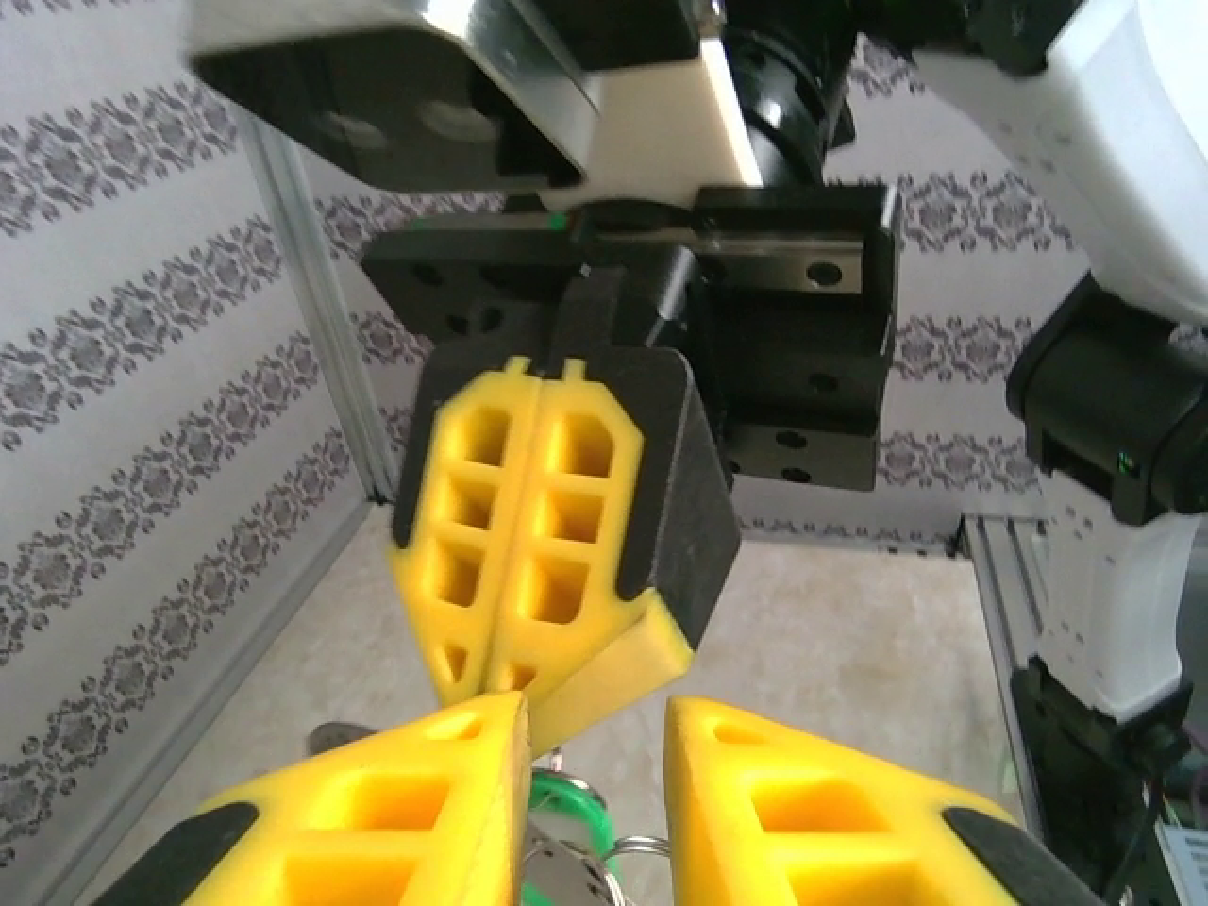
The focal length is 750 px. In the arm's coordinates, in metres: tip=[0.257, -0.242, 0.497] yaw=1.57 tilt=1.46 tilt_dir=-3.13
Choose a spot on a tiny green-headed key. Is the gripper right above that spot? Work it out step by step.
Tiny green-headed key: at (563, 808)
Going straight down, the gripper lands: below the image
Gap right in the image ~ -0.011 m
Gap up in the image ~ 0.017 m
Image right, in the arm's axes = (cos(yaw), sin(yaw)) = (cos(1.57), sin(1.57)) = (0.001, 1.000)
Image up, in the arm's axes = (-sin(yaw), cos(yaw)) = (-1.000, 0.001)
Move = gap right * image right + gap up * image up = -0.011 * (0.001, 1.000) + 0.017 * (-1.000, 0.001) = (-0.017, -0.011) m
Goal = tip + move = (0.257, -0.242) + (-0.017, -0.011) = (0.240, -0.253) m
Distance to move = sqrt((-0.017)**2 + (-0.011)**2) = 0.02025 m
Lined up (within 0.02 m)? 0.02025 >= 0.02, so no
